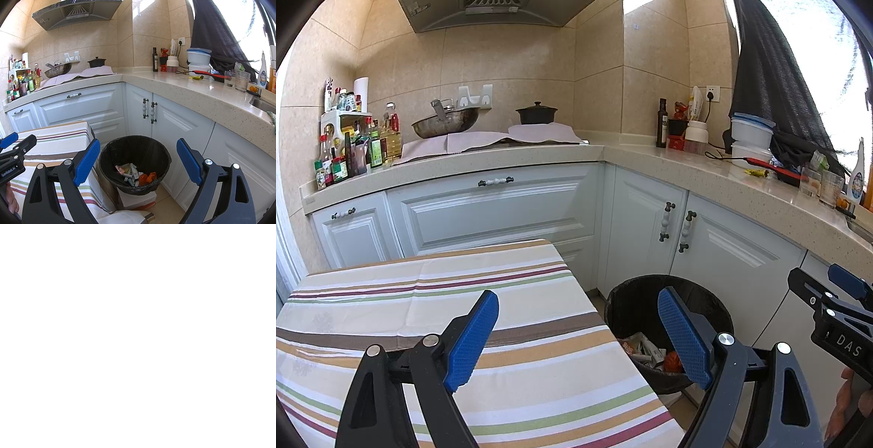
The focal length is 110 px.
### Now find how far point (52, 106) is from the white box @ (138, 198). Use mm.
857 mm

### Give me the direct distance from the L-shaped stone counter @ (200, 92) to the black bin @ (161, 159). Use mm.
310 mm

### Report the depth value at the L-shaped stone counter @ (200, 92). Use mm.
256 mm

